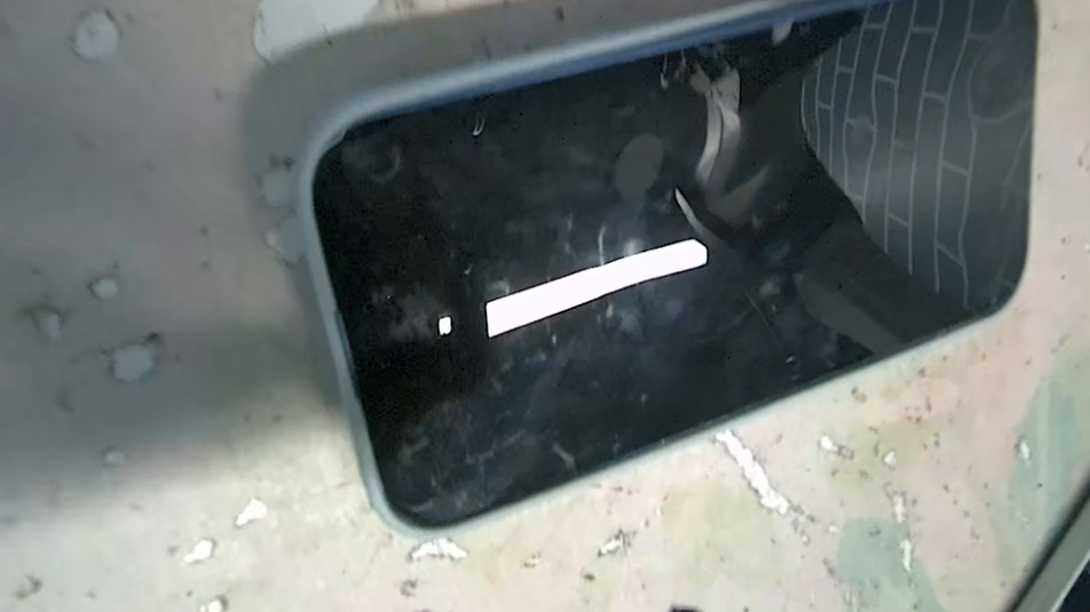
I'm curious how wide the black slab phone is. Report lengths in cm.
7.2
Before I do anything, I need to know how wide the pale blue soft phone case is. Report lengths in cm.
7.3
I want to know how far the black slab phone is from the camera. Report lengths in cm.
13.7
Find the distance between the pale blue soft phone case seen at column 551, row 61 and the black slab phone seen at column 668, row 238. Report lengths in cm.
3.7
